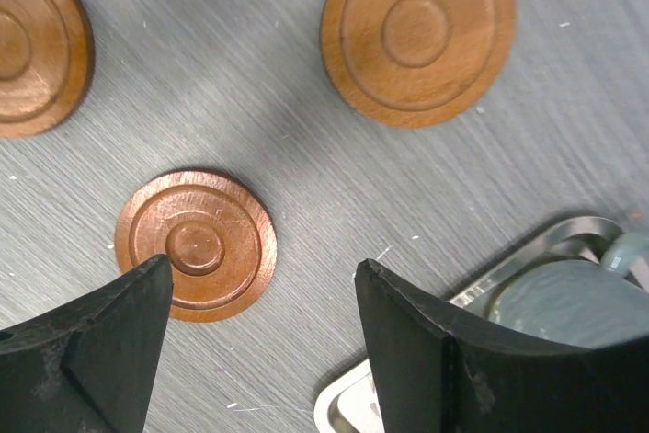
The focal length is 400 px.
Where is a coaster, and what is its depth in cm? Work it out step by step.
Location: (415, 44)
Endpoints: (324, 59), (505, 59)
Size in the image = 505 - 324 = 181 px
Physical size ~ 10.5 cm
Depth = focal length * physical size / size in the image = 400 * 10.5 / 181 = 23.2 cm
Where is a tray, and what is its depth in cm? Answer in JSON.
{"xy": [580, 237], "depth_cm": 26.9}
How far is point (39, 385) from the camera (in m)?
0.064
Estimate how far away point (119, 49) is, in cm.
23.9
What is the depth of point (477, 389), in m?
0.063
